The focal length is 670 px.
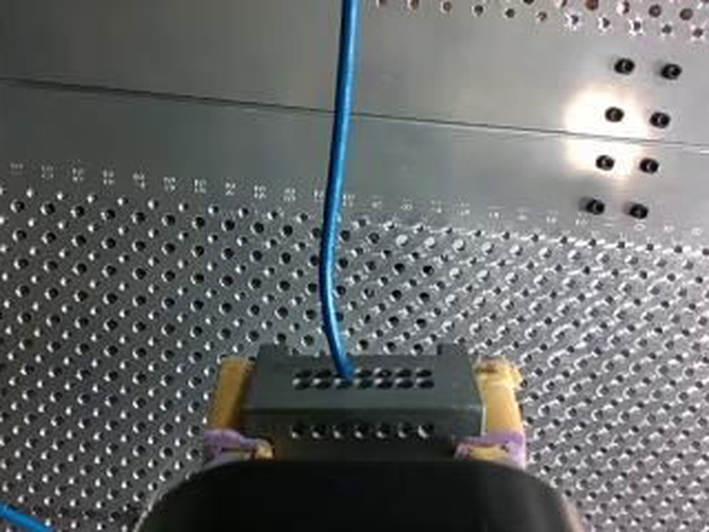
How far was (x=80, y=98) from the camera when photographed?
0.42 m

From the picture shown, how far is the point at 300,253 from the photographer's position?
0.45m

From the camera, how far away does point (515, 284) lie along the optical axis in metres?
0.46

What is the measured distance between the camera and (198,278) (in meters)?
0.46

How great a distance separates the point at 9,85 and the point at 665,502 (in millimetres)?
553

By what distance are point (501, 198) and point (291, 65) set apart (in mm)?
161

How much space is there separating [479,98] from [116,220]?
0.820ft

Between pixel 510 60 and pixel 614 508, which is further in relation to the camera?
pixel 614 508

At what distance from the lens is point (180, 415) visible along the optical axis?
49.0cm

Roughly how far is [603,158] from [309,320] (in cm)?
22.5

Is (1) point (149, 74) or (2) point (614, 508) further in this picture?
(2) point (614, 508)

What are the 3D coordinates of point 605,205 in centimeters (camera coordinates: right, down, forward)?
(16.9, -4.1, 44.9)

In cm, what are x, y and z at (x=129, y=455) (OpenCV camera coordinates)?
(-16.7, 14.1, 49.4)

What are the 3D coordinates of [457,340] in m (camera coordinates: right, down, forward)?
(0.074, 0.053, 0.477)

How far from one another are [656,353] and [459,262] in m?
0.16

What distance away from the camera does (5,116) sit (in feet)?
1.40

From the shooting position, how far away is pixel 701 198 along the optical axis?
17.70 inches

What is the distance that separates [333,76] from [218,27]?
0.07 metres

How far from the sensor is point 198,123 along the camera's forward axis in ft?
1.41

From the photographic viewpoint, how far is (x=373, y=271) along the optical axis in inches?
18.06
